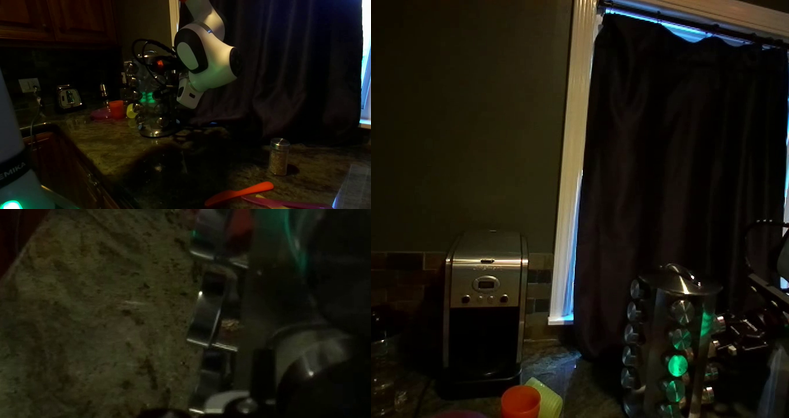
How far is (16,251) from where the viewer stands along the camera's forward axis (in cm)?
104.5

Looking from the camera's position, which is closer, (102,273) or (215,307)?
(215,307)

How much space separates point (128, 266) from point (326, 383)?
42.3 cm

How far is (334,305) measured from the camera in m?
0.123

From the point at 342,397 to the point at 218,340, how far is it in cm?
14.2

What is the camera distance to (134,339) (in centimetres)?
45.1

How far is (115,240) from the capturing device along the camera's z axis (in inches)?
22.82

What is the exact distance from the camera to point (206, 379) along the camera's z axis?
305mm

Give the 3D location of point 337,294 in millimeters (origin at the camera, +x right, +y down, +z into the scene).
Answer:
(39, -5, 122)

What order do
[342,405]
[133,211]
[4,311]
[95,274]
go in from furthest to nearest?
[133,211] → [95,274] → [4,311] → [342,405]

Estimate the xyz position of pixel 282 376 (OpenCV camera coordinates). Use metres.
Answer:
(0.029, 0.019, 0.144)

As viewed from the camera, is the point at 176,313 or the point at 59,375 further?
the point at 176,313

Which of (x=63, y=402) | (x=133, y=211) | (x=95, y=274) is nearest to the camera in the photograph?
(x=63, y=402)

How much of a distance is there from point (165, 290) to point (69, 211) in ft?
0.626

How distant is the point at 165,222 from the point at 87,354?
0.244 m

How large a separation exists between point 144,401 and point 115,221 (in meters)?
0.288

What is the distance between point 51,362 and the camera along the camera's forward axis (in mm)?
424

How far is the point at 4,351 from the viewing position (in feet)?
1.420

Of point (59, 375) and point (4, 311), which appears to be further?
point (4, 311)

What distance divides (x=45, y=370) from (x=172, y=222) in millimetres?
278

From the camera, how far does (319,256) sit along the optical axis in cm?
12.0

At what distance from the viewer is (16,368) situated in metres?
0.418

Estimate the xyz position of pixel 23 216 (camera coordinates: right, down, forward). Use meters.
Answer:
(-0.295, -0.180, 0.993)
